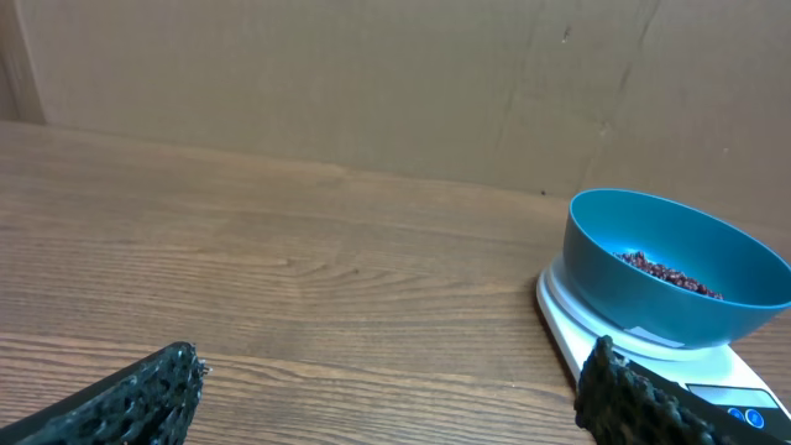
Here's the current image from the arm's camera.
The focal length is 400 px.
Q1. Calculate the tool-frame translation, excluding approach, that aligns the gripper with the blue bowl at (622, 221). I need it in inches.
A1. Right 9.0 inches / down 4.1 inches.

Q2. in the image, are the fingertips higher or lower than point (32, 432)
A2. Higher.

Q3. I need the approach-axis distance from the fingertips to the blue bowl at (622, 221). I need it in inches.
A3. 11.6 inches.

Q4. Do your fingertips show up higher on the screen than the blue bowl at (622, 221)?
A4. No.

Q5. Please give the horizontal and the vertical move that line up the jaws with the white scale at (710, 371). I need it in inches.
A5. Right 9.7 inches / down 6.7 inches.

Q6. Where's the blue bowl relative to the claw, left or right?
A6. Right.

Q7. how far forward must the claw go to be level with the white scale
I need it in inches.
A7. 6.3 inches.

